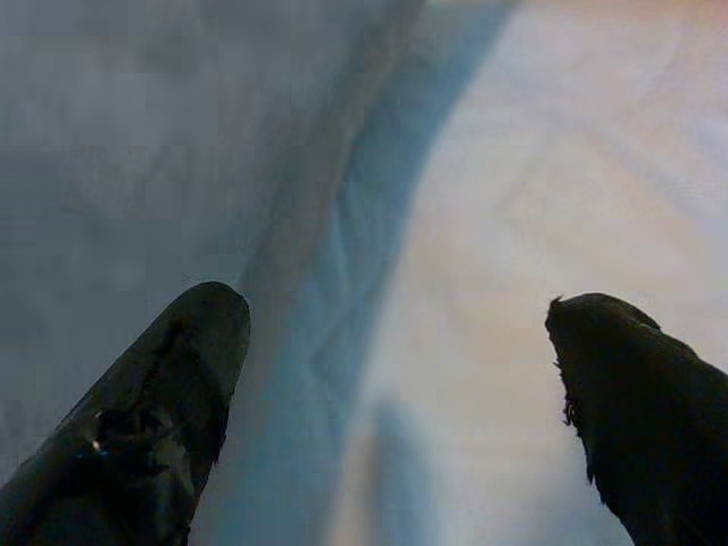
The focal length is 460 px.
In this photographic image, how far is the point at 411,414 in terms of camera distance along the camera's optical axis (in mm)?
190

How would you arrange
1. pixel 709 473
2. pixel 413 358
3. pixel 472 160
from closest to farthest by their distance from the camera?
1. pixel 709 473
2. pixel 413 358
3. pixel 472 160

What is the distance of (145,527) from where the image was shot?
0.208ft

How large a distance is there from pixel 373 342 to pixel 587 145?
0.148m

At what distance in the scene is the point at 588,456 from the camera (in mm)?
85

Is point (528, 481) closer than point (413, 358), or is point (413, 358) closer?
point (528, 481)

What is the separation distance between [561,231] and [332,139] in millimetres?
142

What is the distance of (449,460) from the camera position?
17.7 centimetres

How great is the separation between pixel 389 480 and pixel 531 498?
52 millimetres

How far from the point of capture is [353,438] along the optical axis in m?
0.191

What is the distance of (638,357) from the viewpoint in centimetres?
7.4

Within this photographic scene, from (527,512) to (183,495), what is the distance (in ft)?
0.433

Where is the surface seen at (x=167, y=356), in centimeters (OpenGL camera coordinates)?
(-2.9, -1.3, -7.1)

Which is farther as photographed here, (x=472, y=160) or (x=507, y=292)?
(x=472, y=160)

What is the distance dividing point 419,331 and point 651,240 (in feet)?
0.354

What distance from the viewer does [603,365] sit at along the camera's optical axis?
0.082m

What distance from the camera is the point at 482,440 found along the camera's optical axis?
177 millimetres

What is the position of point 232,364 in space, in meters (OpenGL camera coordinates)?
(-0.025, -0.018, -0.090)

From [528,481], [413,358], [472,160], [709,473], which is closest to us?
[709,473]

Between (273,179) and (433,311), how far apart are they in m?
0.123

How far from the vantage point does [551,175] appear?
23.2cm

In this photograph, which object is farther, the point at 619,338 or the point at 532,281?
the point at 532,281

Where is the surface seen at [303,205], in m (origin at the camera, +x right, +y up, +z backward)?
(-0.032, 0.037, -0.258)
